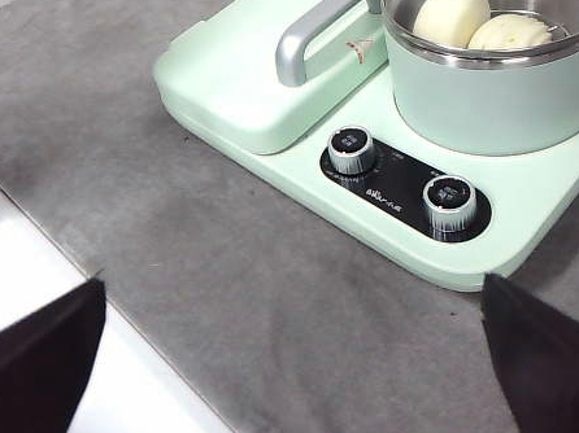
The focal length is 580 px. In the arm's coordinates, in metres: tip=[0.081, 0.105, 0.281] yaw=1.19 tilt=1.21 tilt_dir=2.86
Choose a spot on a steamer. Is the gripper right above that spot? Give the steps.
Steamer: at (504, 60)
Spot straight below the gripper: below the image
Offset right in the image ≈ 0.098 m
Offset up in the image ≈ 0.228 m
Image right, in the arm's axes = (cos(yaw), sin(yaw)) = (cos(1.19), sin(1.19)) = (0.372, 0.928)
Image up, in the arm's axes = (-sin(yaw), cos(yaw)) = (-0.928, 0.372)
Move = offset right × image right + offset up × image up = 0.098 × (0.372, 0.928) + 0.228 × (-0.928, 0.372) = (-0.175, 0.176) m
New position = tip + move = (0.081, 0.105) + (-0.175, 0.176) = (-0.094, 0.281) m
Length of the move = √((-0.175)² + 0.176²) = 0.248 m
Lined up (within 0.02 m)? 0.248 ≥ 0.02, so no
